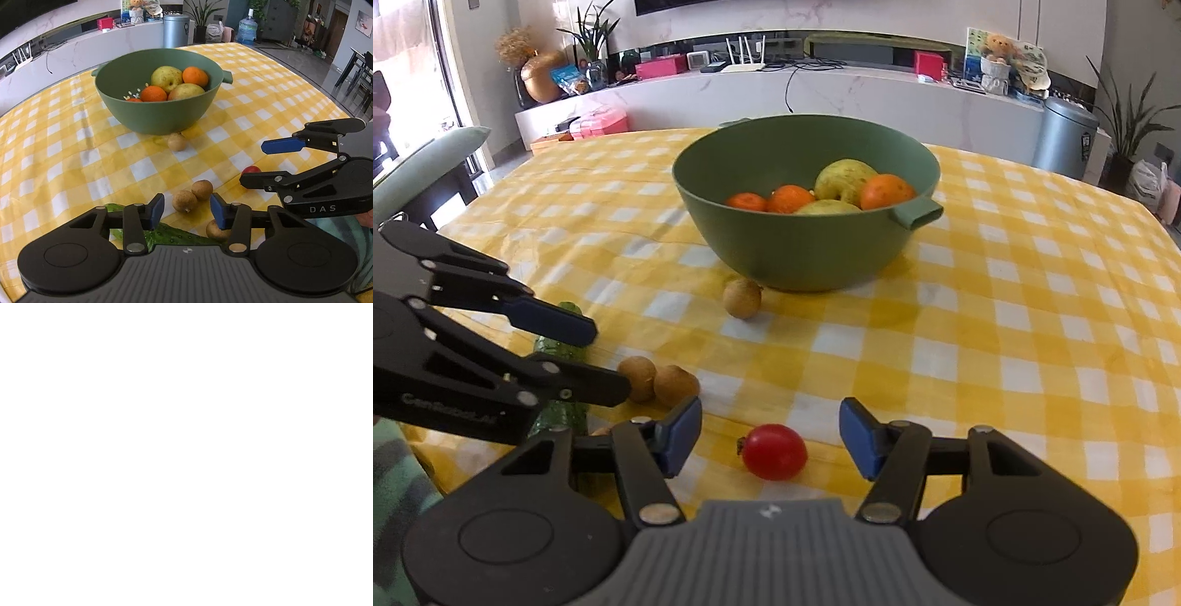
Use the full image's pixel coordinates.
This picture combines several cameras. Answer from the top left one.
Give me the depth of the checked yellow tablecloth at (70, 144). In cm, please. Round it. 23cm.
Measure how far the spot at pixel (105, 196) and the checked yellow tablecloth at (70, 144) are from each other. In cm, please. Round it. 12cm.
For this image, determine the depth of the spot at pixel (252, 44). In cm, please. Round it. 201cm.
Given the spot at pixel (290, 216) and the spot at pixel (311, 56), return the one farther from the camera. The spot at pixel (311, 56).
distance camera the spot at pixel (247, 258)
In cm, please. Round it. 5cm.
What's the z-distance of the spot at pixel (53, 116) from the camera in cm? Round it. 27cm.
Which would the camera see as farther away: the spot at pixel (105, 196) or the spot at pixel (301, 101)? The spot at pixel (301, 101).
